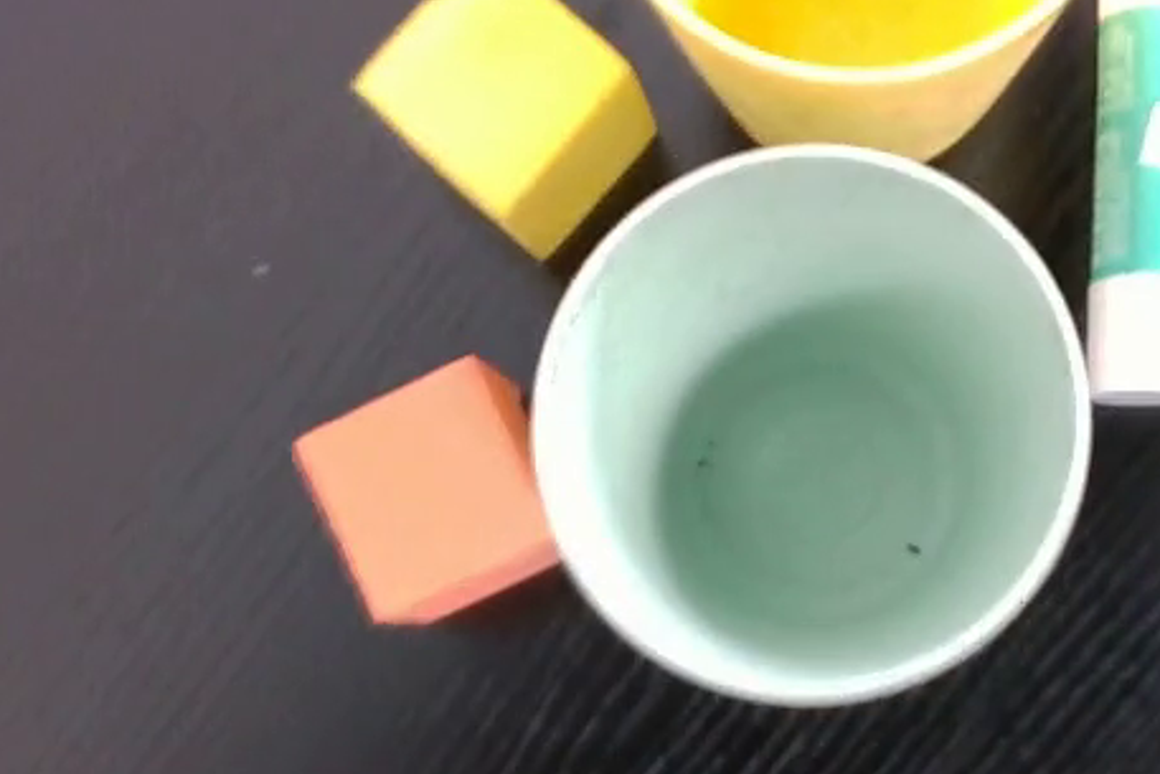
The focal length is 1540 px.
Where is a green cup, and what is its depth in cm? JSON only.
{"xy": [813, 455], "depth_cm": 28.3}
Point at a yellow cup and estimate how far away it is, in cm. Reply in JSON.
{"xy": [859, 21], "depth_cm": 29.7}
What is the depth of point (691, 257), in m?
0.218
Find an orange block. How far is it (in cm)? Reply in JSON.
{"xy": [427, 491], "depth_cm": 27.1}
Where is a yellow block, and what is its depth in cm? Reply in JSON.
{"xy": [508, 92], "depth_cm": 27.2}
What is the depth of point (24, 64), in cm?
33.7
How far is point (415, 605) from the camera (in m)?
0.270
